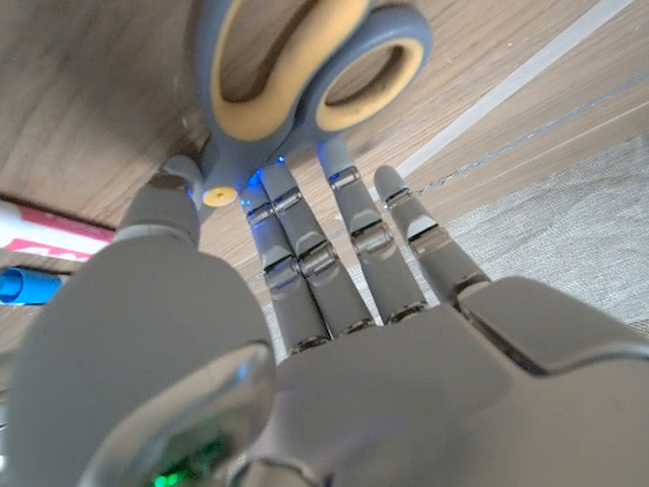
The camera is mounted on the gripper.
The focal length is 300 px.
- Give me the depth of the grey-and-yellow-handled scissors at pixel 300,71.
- 0.094 m
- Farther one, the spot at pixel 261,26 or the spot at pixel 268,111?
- The spot at pixel 268,111
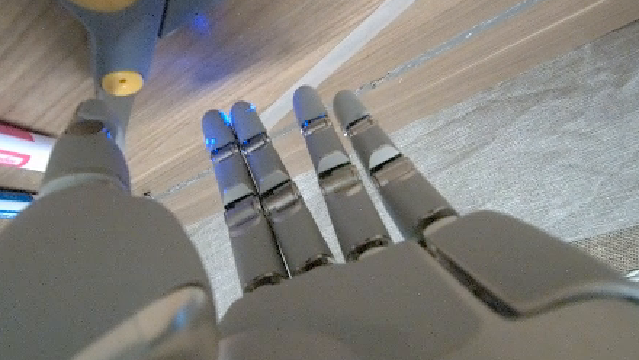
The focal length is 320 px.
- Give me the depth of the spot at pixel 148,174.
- 0.286 m
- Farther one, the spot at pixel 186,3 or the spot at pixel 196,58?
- The spot at pixel 196,58
